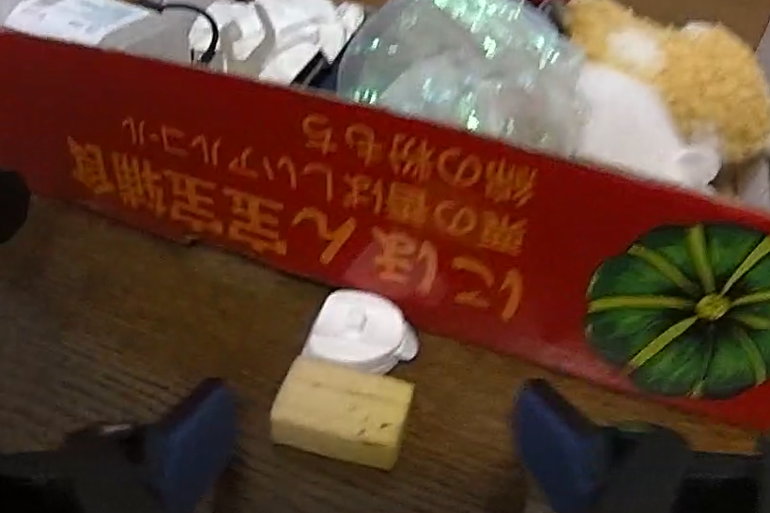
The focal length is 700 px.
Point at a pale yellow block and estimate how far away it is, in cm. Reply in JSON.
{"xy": [338, 411], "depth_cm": 16.3}
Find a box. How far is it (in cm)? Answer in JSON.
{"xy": [557, 263], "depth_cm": 16.7}
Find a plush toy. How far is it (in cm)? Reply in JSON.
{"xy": [703, 72], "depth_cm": 23.0}
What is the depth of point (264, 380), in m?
0.185
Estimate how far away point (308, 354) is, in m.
0.183
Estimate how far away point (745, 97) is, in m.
0.233
